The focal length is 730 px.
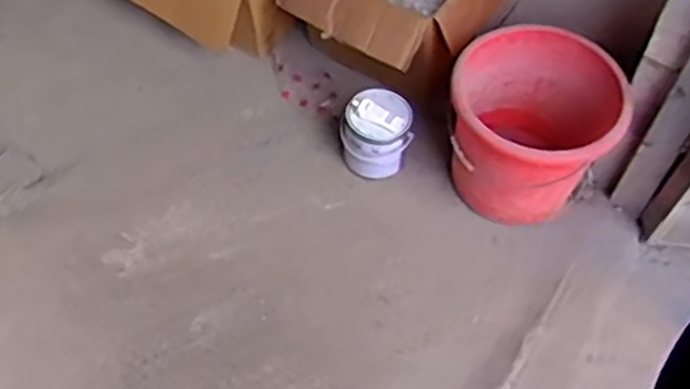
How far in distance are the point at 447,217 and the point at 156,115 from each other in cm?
83.8

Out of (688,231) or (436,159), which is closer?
(688,231)

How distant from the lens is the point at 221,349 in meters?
1.54

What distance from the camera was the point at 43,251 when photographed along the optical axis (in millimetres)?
1696

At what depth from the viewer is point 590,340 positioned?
62.65 inches

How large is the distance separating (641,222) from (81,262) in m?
1.34

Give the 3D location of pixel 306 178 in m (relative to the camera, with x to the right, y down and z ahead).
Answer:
(-0.098, -0.040, 1.844)

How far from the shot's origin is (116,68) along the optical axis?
6.844 feet

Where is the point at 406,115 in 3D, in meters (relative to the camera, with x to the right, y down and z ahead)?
(0.148, -0.191, 1.765)

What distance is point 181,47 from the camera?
2.14 metres

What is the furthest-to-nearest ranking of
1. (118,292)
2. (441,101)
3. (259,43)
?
(259,43) → (441,101) → (118,292)

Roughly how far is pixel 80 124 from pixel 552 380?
1.35 meters

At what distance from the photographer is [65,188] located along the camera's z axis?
182.9cm

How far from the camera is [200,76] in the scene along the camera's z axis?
2.07 m

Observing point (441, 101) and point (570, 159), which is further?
point (441, 101)

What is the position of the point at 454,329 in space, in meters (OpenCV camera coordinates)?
(0.241, 0.296, 1.604)

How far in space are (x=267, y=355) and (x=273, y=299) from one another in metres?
0.13

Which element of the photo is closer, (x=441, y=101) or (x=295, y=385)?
(x=295, y=385)

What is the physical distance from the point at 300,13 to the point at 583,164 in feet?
2.61

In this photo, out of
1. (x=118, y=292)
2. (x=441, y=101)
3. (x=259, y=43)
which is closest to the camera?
(x=118, y=292)

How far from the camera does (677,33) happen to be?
1405mm

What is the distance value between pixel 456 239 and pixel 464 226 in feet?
0.17

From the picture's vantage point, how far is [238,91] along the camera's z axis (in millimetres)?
2029
